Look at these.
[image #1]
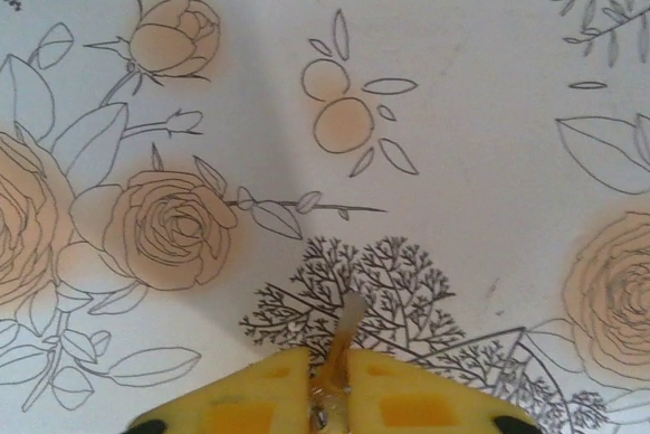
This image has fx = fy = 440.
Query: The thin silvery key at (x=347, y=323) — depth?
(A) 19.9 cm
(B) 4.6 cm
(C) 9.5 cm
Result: C
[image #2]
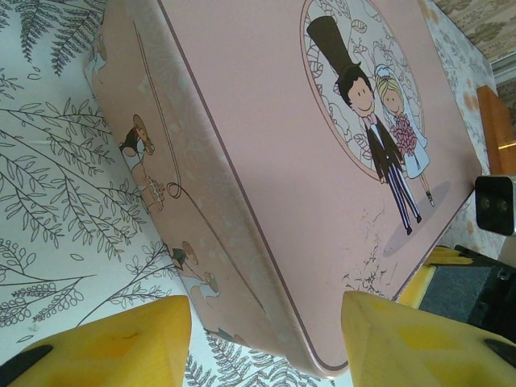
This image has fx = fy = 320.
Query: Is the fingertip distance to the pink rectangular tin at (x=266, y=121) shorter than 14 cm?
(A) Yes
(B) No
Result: A
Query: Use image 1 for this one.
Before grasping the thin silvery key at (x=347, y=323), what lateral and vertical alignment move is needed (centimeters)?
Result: Right 0.4 cm; up 0.8 cm
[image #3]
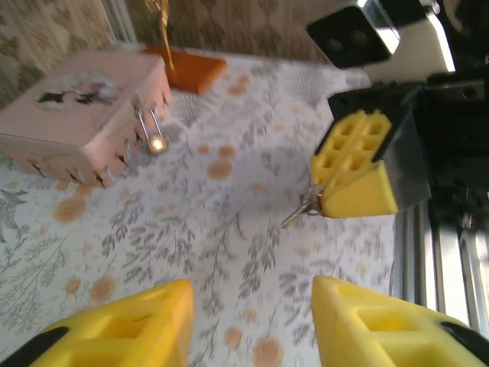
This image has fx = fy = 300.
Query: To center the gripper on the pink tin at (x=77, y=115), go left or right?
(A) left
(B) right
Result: A
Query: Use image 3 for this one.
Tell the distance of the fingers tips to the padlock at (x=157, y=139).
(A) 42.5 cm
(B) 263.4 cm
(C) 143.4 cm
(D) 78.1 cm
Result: A
